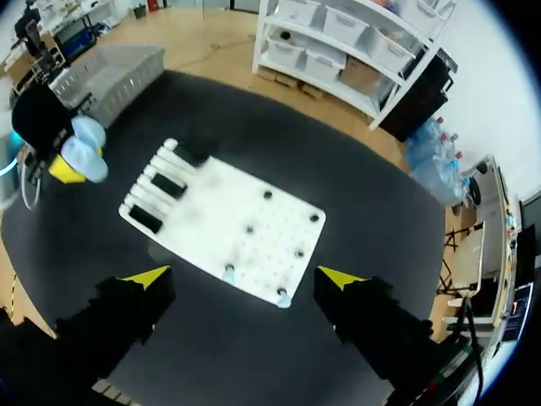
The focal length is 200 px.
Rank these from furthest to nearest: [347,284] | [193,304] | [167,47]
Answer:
[167,47]
[193,304]
[347,284]

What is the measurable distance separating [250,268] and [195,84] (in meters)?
0.40

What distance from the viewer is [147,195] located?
26.2 centimetres

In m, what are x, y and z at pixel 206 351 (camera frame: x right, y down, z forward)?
(-0.088, 0.220, 0.217)

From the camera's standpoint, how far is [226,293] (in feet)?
0.82

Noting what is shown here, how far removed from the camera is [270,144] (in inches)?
13.24

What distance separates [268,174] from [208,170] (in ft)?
0.32

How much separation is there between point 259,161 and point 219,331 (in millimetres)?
274

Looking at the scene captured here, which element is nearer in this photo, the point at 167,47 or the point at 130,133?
the point at 130,133

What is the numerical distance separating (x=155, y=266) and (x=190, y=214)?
97 millimetres

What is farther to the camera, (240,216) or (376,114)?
(376,114)

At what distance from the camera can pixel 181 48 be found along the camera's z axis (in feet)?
4.69

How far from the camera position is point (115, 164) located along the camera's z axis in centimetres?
27.0

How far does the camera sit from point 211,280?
0.25 meters

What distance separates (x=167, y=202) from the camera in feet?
0.87

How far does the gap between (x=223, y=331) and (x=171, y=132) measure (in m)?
0.34

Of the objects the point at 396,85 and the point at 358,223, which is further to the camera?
the point at 396,85

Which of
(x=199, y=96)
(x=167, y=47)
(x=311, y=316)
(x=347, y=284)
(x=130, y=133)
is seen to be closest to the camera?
(x=347, y=284)

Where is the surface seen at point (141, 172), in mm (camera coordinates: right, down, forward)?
(-216, -51, 277)

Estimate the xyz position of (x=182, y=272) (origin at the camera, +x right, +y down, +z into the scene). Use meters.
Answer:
(-0.123, 0.099, 0.247)

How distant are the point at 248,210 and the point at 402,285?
0.34m

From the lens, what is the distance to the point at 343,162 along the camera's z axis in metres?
0.35

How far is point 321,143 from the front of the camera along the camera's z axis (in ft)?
1.18
